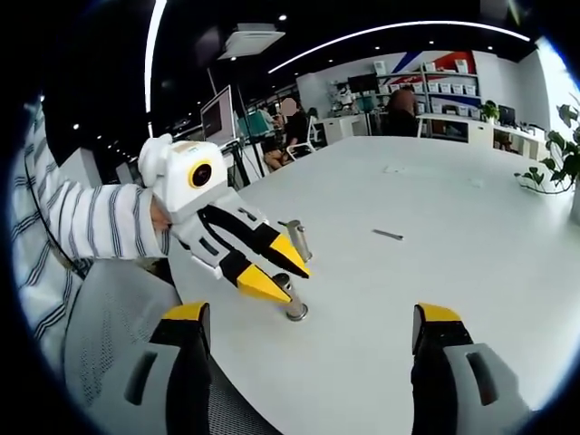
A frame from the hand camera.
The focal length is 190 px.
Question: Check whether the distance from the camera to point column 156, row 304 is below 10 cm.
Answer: nope

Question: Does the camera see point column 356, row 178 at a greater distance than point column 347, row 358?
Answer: yep

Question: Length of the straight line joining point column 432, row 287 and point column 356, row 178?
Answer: 38 cm

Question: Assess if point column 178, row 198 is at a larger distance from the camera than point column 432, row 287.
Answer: nope

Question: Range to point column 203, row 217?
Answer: 18 cm

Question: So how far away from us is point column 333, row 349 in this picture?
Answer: 16 cm

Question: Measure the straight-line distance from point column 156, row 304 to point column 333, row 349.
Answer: 29 cm

